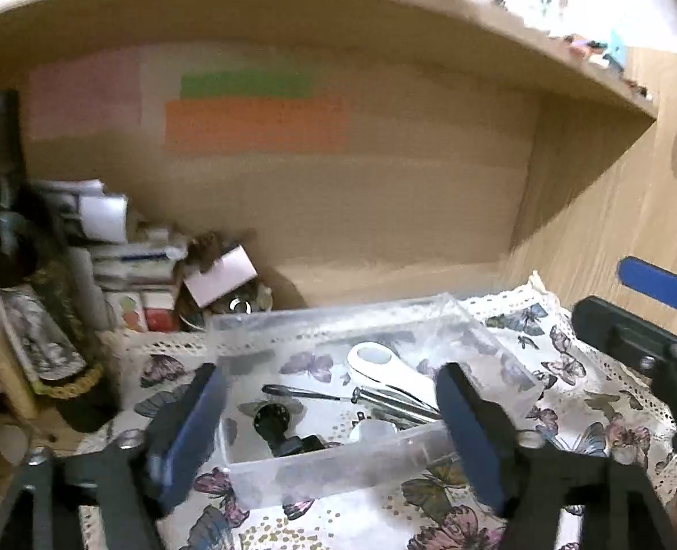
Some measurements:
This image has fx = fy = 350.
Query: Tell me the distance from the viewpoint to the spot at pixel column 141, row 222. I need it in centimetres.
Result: around 34.4 cm
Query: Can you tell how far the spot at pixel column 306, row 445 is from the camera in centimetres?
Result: around 26.8 cm
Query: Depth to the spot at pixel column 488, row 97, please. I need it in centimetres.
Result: around 42.0 cm
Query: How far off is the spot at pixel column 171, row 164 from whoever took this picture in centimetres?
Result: around 34.6 cm
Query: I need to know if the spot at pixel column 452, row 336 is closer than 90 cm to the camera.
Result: yes
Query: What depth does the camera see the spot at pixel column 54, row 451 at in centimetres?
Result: around 21.0 cm
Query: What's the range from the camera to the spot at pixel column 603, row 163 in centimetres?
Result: around 35.8 cm
